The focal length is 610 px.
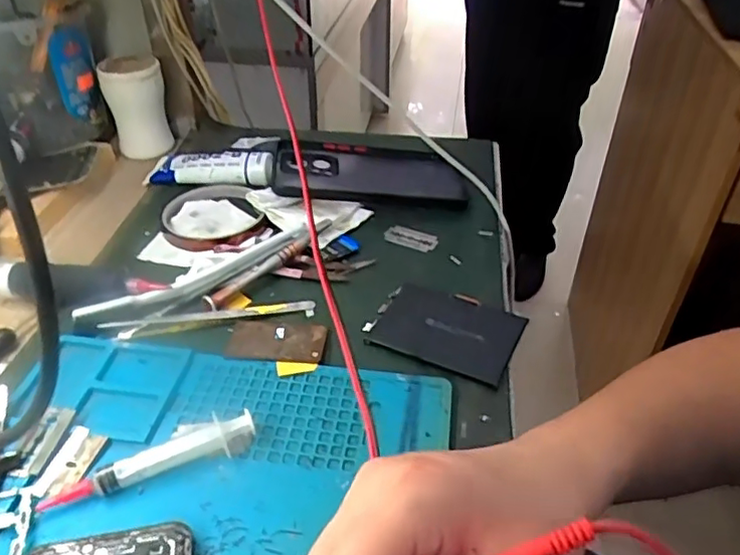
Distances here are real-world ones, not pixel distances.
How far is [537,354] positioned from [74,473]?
131.3cm

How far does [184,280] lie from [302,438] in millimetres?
159

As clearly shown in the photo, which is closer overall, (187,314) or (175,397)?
(175,397)

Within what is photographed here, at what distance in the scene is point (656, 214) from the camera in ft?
2.911

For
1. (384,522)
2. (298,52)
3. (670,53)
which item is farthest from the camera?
(298,52)

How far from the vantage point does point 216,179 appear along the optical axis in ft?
1.717

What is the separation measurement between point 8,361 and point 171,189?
206 mm

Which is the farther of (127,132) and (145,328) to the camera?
(127,132)

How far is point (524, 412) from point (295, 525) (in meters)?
1.353

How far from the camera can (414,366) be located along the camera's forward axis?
0.363 meters

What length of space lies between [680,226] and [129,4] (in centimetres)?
73.4

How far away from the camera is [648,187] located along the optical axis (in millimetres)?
952

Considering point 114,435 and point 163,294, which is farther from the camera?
point 163,294

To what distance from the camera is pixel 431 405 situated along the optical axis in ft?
1.120

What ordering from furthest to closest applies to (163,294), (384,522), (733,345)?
(163,294)
(733,345)
(384,522)

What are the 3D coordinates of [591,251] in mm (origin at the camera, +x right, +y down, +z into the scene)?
(475, -55, 1299)

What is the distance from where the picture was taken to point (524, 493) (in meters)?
0.210

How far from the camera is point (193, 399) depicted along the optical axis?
34.8cm

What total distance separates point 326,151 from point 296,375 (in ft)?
0.808

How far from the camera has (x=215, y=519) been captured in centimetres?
29.0

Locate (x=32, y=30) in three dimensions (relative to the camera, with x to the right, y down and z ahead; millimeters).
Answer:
(-268, -196, 489)

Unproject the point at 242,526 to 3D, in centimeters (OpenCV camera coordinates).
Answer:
(-6.0, 11.8, 28.7)

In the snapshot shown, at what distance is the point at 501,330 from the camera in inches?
14.94
